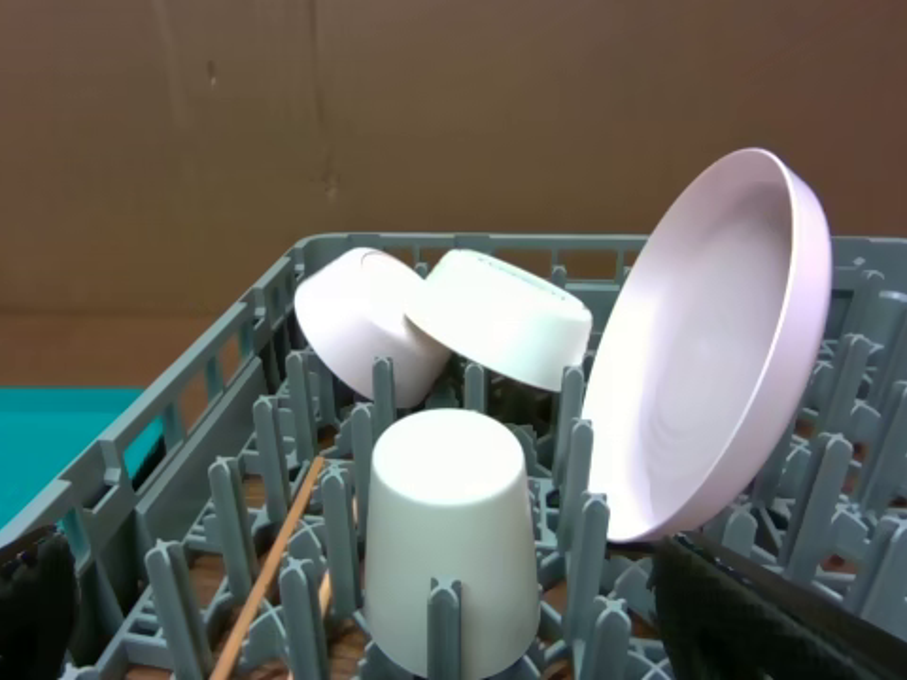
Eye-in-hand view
Moving straight along its axis, the tool tip reaches the level of the small white cup at x=448, y=529 after 9 cm.
To bring the tool in line with the small white cup at x=448, y=529, nudge it right.
